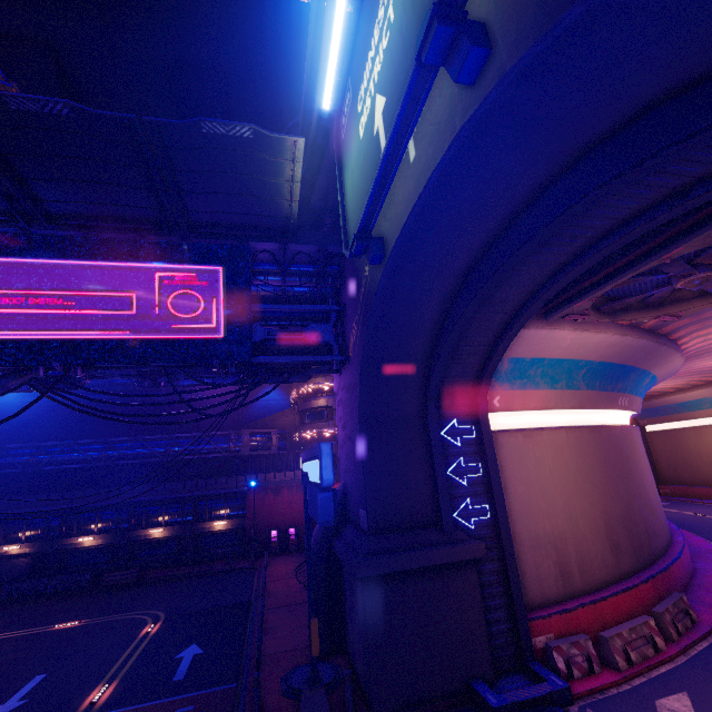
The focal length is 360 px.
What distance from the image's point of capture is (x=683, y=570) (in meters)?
17.0

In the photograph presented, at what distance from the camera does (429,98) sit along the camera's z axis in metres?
6.84

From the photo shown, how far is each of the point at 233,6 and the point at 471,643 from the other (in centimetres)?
8254

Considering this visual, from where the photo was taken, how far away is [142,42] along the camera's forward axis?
54.8 meters

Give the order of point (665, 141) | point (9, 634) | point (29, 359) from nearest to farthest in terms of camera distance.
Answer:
point (665, 141), point (29, 359), point (9, 634)

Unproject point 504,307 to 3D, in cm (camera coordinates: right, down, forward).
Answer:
(467, -152, 1120)

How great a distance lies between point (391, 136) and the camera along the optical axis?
6746 millimetres

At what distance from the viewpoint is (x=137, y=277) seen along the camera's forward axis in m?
12.3

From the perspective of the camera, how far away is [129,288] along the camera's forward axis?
1229 centimetres

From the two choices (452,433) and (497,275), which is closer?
(497,275)

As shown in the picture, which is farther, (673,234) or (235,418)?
(235,418)

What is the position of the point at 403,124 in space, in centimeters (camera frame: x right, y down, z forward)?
(87, -427, 656)

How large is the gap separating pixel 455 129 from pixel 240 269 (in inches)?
368

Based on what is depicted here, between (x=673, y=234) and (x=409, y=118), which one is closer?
(x=409, y=118)

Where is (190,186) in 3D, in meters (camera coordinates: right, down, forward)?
(-5.29, -5.43, 11.40)

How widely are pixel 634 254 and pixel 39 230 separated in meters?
17.7

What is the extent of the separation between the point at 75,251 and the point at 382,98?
11.0 m

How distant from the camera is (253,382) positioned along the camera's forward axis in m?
13.6

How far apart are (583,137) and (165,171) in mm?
10910

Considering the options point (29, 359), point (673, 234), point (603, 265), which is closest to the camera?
point (673, 234)

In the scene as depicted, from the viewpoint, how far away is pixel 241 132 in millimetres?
9703

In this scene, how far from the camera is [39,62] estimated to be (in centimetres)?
5400

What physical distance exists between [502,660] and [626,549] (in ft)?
27.5
